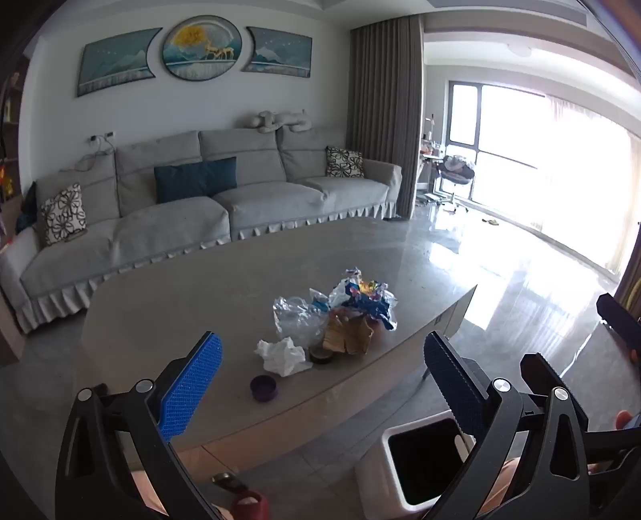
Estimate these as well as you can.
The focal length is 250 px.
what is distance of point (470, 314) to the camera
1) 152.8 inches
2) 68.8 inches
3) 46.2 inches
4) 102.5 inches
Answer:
3) 46.2 inches
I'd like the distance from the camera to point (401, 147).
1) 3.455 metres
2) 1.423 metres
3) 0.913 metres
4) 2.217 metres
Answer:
4) 2.217 metres
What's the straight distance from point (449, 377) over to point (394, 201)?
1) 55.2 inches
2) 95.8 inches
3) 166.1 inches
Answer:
2) 95.8 inches
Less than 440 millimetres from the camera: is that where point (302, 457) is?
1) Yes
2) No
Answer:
2) No
